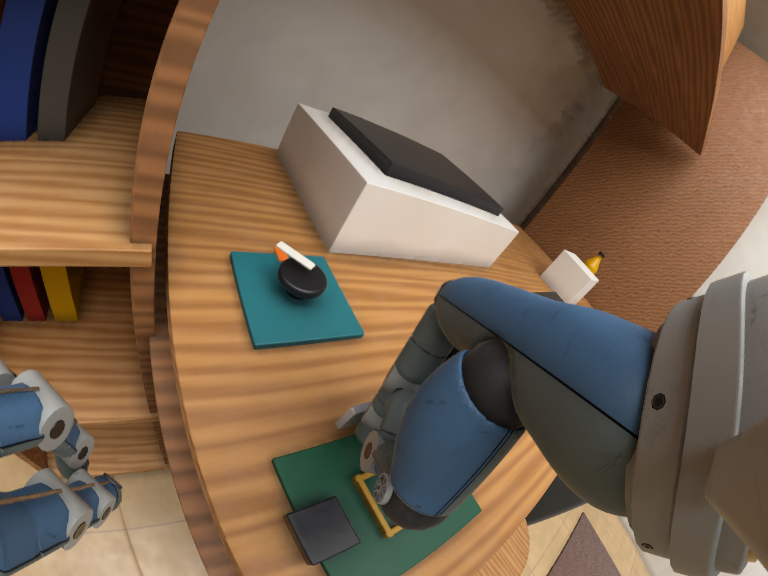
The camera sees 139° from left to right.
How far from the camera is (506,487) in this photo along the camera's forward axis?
317 mm

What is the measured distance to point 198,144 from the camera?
0.515 meters

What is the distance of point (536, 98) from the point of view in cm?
126.5

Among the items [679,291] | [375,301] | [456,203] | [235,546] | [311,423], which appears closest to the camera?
[235,546]

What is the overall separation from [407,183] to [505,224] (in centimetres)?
32.6

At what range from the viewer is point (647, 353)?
62 mm

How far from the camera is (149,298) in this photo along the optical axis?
11.04 inches

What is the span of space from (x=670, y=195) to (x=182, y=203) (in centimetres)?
180.0

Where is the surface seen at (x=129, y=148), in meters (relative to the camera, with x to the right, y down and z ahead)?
(-0.355, -0.195, 0.309)

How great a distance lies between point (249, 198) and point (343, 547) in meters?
0.491

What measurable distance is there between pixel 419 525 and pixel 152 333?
369mm

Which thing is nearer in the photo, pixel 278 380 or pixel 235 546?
pixel 235 546

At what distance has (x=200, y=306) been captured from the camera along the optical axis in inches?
11.46

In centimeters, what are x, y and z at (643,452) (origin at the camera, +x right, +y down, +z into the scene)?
(5.9, 3.7, 4.8)

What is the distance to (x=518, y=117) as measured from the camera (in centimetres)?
132.6

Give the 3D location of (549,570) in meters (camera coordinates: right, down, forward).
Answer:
(0.821, 1.401, 0.959)

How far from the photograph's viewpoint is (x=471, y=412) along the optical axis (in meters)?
0.104

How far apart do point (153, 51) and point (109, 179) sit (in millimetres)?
375

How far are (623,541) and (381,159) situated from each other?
9.069 feet

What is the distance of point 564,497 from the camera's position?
0.775 m

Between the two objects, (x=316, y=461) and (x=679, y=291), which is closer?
(x=316, y=461)

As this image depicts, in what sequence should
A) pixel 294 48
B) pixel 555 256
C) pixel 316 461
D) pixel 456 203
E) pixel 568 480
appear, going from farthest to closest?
pixel 555 256, pixel 294 48, pixel 456 203, pixel 316 461, pixel 568 480

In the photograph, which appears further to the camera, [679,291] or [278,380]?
[679,291]
